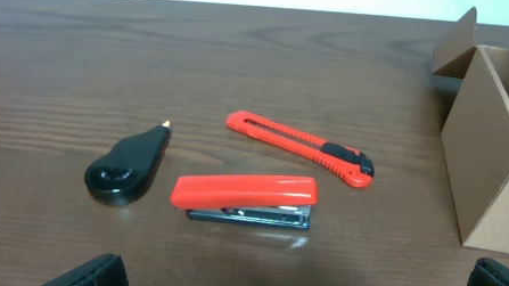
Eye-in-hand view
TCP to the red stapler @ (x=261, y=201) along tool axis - 14.2 centimeters
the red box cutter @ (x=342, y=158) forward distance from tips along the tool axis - 21.2 centimeters
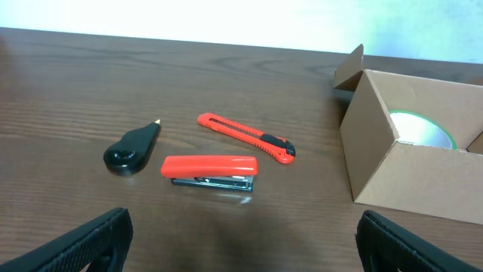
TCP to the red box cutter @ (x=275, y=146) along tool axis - 21.0 centimeters
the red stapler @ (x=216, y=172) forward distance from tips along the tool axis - 14.2 centimeters
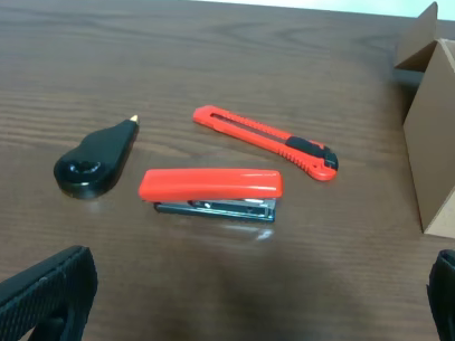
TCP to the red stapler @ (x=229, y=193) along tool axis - 14.2 centimeters
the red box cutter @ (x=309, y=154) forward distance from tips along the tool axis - 21.1 centimeters
